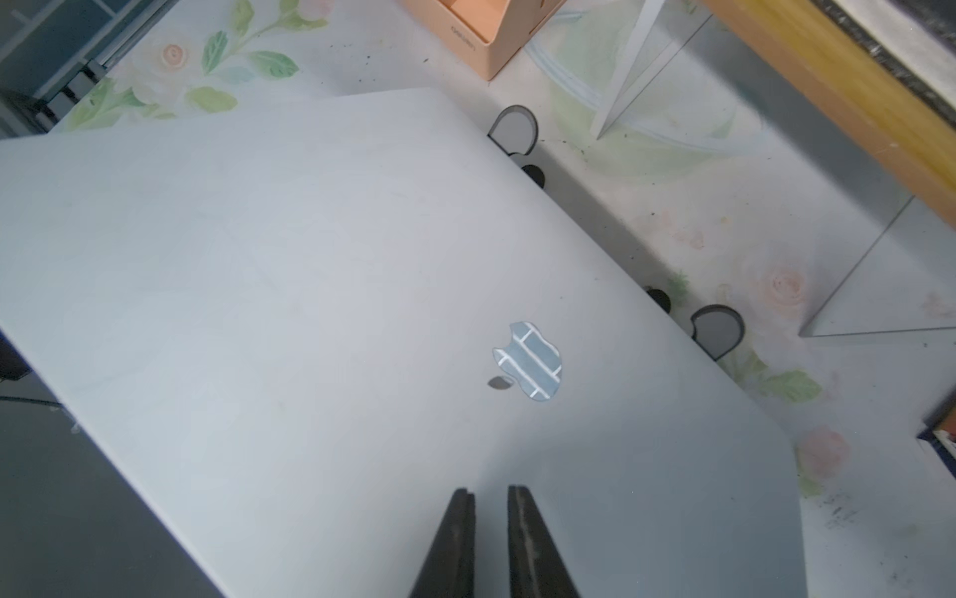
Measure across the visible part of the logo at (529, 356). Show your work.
Physical span ≈ 2.8 cm
Edges: (520, 387), (537, 329)
Span in the image = √((537 − 520)² + (387 − 329)²) = 60 px
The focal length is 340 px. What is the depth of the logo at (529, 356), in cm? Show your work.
Depth = focal length × physical span / span in the image = 340 × 2.8 / 60 = 15.9 cm
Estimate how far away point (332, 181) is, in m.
0.153
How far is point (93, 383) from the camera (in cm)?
8.6
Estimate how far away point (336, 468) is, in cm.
9.8
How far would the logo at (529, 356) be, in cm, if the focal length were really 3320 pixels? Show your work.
Depth = focal length × physical span / span in the image = 3320 × 2.8 / 60 = 154.9 cm
